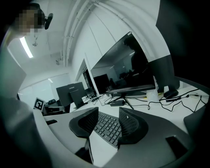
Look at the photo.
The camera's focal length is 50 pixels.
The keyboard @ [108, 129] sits 19 cm from the camera.
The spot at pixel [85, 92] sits 105 cm from the camera.
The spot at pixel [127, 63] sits 28 cm from the camera.
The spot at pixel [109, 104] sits 49 cm from the camera.
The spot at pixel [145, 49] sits 29 cm from the camera.
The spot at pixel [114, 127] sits 19 cm from the camera.
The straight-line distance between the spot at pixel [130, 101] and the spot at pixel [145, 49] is 44 cm.
